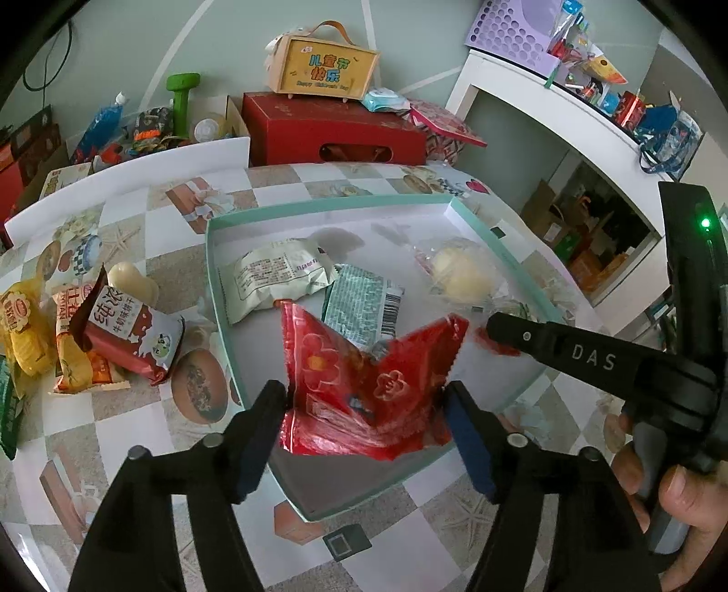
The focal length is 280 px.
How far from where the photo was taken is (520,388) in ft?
0.671

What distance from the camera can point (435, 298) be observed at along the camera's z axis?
247 millimetres

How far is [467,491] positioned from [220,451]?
16.8 cm

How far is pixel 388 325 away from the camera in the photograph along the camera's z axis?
18.2 cm

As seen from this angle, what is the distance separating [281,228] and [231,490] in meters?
0.229

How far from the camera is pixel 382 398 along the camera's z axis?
0.095m

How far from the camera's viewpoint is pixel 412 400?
0.316 feet

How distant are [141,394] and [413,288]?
9.22 inches

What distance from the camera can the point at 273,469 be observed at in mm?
118

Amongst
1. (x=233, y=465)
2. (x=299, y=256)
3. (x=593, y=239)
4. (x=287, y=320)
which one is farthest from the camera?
(x=593, y=239)

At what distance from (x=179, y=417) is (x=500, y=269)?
336 millimetres

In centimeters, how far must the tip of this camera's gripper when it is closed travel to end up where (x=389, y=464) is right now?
6.7

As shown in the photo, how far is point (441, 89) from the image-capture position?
2.020 ft

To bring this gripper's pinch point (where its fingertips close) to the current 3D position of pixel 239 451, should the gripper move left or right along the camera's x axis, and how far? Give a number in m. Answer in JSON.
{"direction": "left", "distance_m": 0.035}

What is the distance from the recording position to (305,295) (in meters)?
0.210

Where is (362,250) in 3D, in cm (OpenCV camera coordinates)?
(0.0, -5.9, 25.9)

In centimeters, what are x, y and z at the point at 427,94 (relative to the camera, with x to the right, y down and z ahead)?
(18.8, -64.2, 61.9)

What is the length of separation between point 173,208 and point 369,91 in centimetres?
50.7

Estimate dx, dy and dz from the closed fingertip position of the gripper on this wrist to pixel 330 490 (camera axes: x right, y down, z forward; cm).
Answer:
(-1.9, 6.9, 0.9)

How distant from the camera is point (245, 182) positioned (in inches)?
10.70

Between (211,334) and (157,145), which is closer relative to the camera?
(211,334)

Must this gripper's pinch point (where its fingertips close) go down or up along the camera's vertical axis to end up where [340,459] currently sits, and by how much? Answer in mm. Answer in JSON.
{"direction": "down", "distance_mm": 53}

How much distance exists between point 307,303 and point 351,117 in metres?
0.405

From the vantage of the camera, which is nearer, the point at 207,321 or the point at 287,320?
the point at 287,320

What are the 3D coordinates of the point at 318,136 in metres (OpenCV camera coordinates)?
(-0.071, -0.282, 0.380)

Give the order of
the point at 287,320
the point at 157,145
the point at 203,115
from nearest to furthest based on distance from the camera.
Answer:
the point at 287,320 < the point at 157,145 < the point at 203,115

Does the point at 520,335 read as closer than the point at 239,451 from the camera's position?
No
